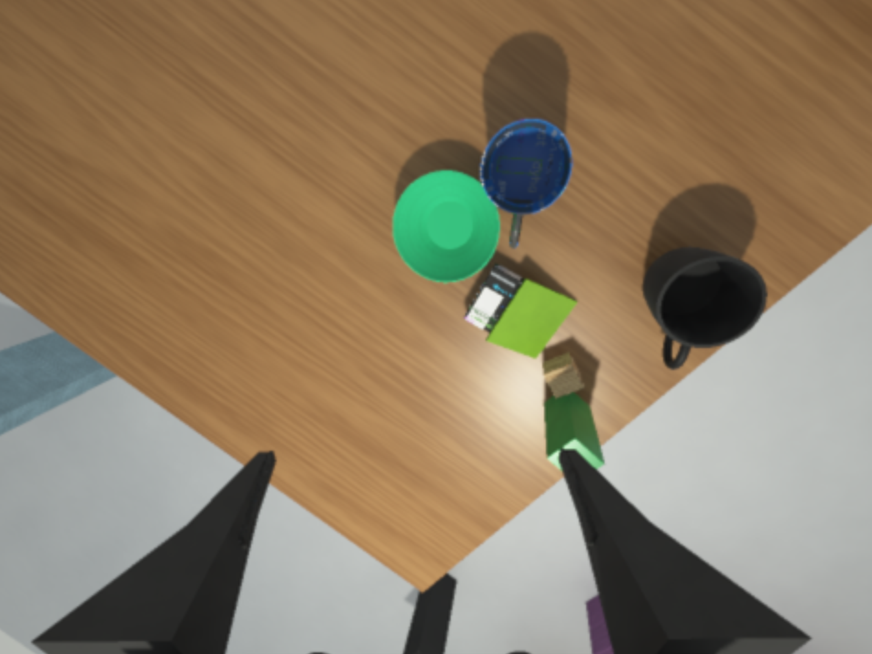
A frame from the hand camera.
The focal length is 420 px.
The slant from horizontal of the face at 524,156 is 0°.
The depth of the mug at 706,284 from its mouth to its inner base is 3.2 inches.
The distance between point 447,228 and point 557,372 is 8.9 inches.
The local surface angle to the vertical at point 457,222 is 90°.
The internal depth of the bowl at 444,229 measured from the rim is 1.4 inches.
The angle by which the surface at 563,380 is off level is 1°.
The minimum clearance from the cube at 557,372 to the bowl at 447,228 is 6.1 inches.
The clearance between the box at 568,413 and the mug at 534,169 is 8.1 inches.
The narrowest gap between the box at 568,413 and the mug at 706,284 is 4.3 inches.
